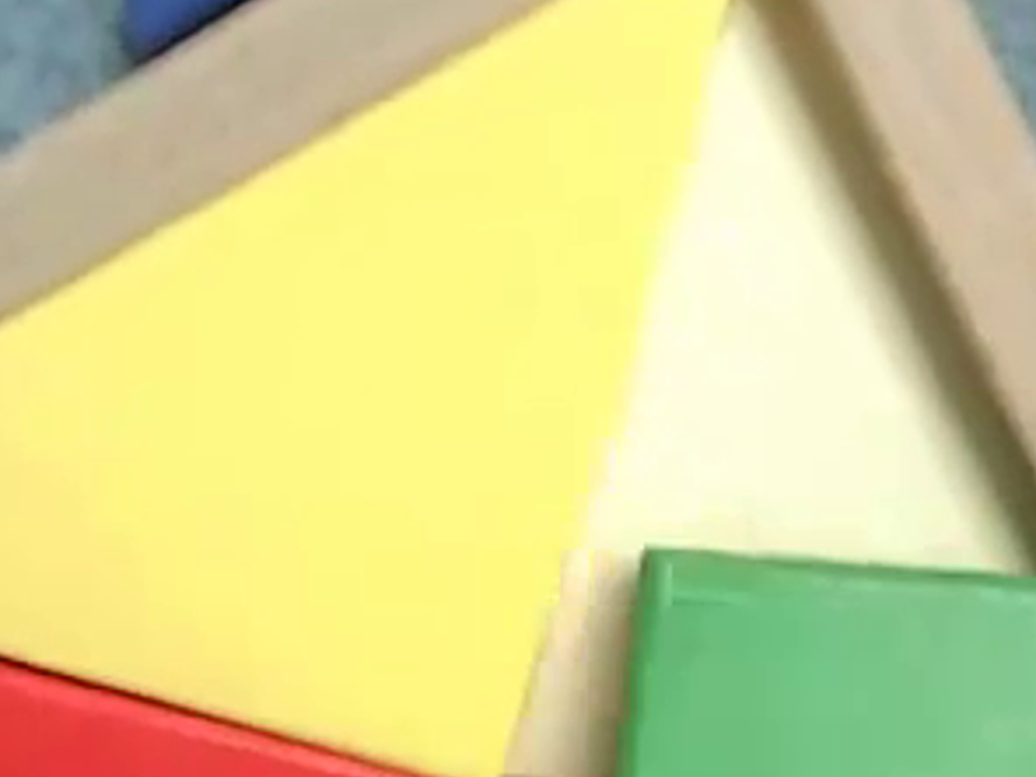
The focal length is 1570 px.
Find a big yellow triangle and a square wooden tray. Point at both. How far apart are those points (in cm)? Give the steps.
Big yellow triangle: at (260, 481), depth ≈ 12.6 cm
Square wooden tray: at (890, 369), depth ≈ 12.4 cm
Gap across the image ≈ 5.1 cm
Depth gap = 12.6 − 12.4 = 0.2 cm
Total distance = √(gap across the image² + depth gap²) = √(5.1² + 0.2²) = 5.1 cm
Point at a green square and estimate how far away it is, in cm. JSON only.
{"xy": [859, 743], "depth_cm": 12.2}
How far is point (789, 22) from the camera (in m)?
0.121
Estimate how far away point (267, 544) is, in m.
0.126
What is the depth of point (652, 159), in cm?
12.1
